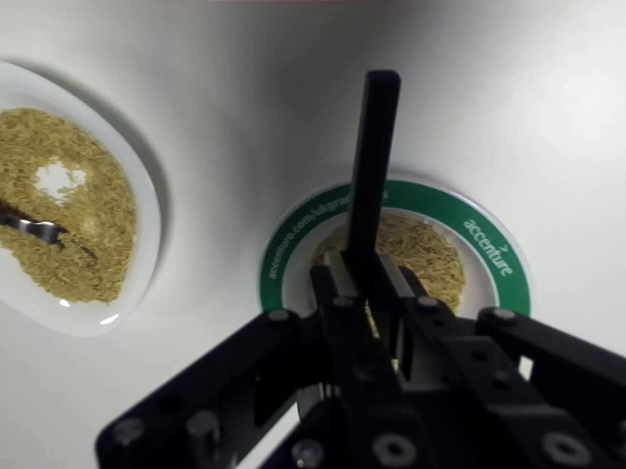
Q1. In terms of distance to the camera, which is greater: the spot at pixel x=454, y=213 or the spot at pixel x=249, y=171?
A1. the spot at pixel x=249, y=171

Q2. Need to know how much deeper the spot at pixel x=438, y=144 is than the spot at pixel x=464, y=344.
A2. 18.3 cm

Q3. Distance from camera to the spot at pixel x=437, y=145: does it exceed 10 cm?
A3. yes

